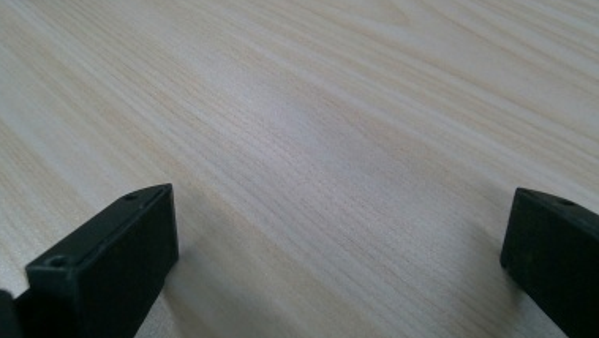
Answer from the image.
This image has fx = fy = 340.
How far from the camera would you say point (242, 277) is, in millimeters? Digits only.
96
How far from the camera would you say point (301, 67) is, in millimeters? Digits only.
131
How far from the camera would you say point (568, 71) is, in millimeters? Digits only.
128
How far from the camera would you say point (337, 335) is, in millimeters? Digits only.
89
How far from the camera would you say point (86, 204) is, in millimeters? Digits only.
107
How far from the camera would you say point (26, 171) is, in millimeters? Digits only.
113
